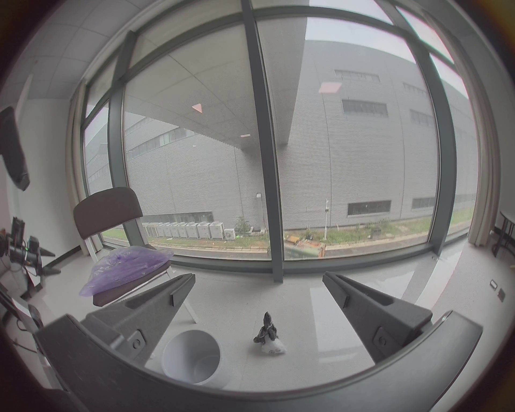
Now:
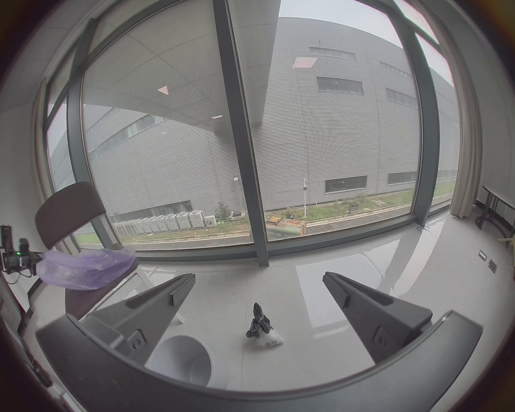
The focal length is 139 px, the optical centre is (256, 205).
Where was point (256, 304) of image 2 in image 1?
[266, 313]
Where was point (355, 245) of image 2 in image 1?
[367, 271]
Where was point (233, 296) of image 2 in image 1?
[246, 306]
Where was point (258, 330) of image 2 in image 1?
[265, 336]
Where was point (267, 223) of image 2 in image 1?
[286, 242]
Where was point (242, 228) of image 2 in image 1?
[260, 244]
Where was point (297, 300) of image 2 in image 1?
[304, 317]
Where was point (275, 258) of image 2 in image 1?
[289, 276]
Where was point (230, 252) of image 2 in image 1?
[248, 266]
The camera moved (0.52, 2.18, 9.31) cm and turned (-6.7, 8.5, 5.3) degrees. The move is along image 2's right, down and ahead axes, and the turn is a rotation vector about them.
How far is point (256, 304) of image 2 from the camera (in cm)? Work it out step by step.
In image 1: (266, 313)
Lens distortion: too large to triangulate
Estimated depth: about 45.4 cm
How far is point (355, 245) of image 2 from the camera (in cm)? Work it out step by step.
In image 1: (367, 271)
Lens distortion: too large to triangulate
Estimated depth: about 80.0 cm
